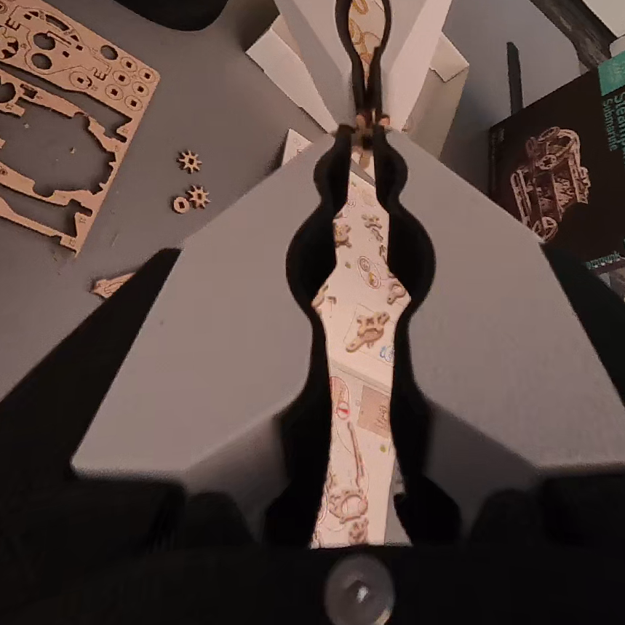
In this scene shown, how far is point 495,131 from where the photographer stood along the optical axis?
0.579m

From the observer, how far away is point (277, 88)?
0.418 metres

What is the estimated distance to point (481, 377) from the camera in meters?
0.075

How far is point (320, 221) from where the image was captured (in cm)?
10.2

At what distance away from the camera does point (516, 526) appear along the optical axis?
6.2 centimetres

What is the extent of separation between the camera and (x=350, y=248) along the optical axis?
1.339ft

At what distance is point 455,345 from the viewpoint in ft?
0.260
